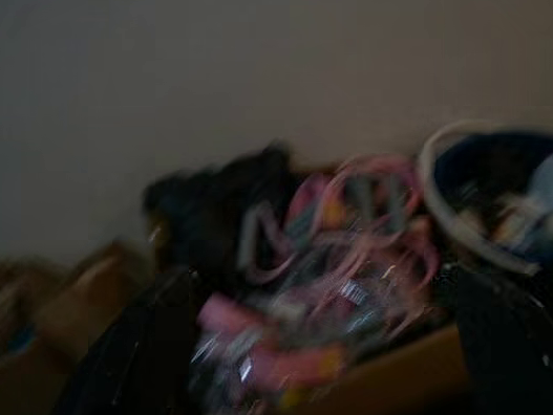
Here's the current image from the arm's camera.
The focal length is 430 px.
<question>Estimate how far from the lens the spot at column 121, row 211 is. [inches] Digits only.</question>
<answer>36.0</answer>
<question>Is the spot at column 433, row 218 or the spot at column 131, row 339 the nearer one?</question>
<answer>spot at column 131, row 339</answer>
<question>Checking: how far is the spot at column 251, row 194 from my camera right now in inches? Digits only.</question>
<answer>30.1</answer>
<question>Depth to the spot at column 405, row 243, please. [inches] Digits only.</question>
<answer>26.2</answer>
